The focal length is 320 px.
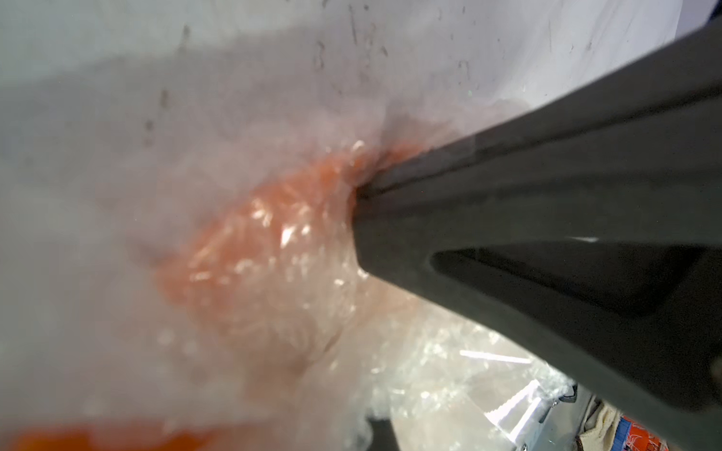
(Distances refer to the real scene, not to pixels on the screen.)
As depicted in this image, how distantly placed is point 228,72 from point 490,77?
3.51 inches

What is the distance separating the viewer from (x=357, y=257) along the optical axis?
0.080 meters

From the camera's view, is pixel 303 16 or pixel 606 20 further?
pixel 606 20

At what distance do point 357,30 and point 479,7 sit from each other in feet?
0.165

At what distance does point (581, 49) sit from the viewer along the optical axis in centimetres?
15.1

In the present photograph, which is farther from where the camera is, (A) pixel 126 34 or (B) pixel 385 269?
(B) pixel 385 269

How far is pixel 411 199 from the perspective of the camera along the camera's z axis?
0.067m

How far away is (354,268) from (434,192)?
29 mm

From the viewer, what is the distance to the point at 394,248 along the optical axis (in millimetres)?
73

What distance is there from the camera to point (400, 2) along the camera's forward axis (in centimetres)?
7.5

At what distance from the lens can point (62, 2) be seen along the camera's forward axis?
0.132ft

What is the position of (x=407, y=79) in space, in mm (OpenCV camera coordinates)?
(12, -36, 84)

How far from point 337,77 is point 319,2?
1.3 centimetres

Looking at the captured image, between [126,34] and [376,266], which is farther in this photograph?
[376,266]

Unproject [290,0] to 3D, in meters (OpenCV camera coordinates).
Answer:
(-0.013, -0.038, 0.058)

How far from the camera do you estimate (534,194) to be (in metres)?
0.049

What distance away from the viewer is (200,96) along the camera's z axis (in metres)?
0.054
